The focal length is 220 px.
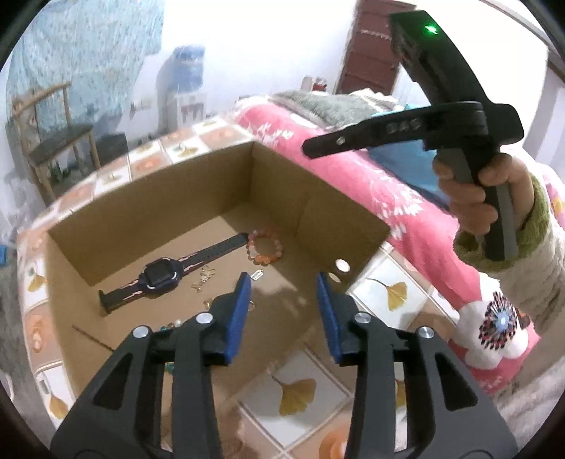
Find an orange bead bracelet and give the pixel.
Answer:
[265, 247]

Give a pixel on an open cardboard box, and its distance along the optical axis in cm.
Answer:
[198,198], 27.5 cm

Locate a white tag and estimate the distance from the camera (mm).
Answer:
[257, 274], 268 mm

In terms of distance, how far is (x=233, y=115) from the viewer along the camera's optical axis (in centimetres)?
62.8

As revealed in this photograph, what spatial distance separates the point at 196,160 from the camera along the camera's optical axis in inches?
9.38

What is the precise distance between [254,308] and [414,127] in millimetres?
232

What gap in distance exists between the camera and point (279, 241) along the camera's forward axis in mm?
308

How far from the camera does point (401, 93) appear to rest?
193.9cm

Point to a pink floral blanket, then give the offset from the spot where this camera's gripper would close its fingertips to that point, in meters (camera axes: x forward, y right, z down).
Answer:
(353, 170), offset (0.313, 0.151, -0.153)

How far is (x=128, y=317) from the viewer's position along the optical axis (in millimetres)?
188

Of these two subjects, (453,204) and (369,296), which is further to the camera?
(369,296)

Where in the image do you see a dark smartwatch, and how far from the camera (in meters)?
(159,277), 0.220 meters

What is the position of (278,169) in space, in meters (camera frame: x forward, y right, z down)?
(0.279, -0.007, -0.072)

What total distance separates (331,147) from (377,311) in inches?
8.66

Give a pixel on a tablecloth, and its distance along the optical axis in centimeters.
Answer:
(396, 293), 27.3 centimeters

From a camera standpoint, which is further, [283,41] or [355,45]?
[355,45]

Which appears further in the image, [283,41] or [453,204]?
[283,41]

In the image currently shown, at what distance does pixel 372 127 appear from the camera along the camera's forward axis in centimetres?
11.6

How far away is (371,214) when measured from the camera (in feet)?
0.693

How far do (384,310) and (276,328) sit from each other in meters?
0.149

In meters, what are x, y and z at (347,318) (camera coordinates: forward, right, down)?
(0.082, 0.026, 0.039)

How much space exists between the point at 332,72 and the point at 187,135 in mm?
2651

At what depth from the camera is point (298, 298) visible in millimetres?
254
